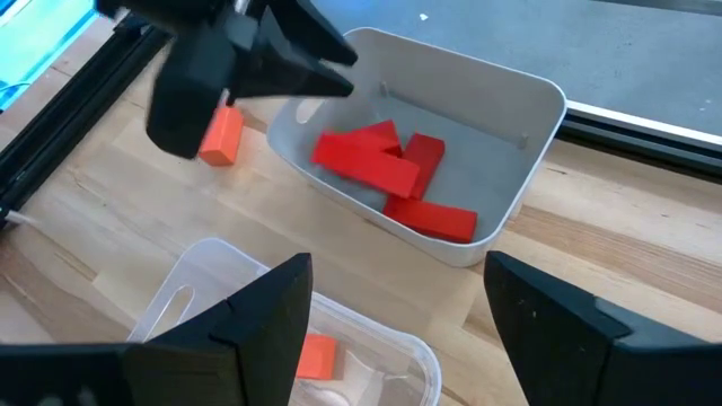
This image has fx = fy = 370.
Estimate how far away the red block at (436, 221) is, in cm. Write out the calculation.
Real size ≈ 7.6 cm
Opposite edges: (383, 210), (474, 229)
Apparent size = √((474 - 383)² + (229 - 210)²) = 93 px
Depth = focal length × real size / apparent size = 370 × 7.6 / 93 = 30.2 cm
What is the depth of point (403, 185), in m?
0.298
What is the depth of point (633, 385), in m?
0.054
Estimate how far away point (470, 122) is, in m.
0.345
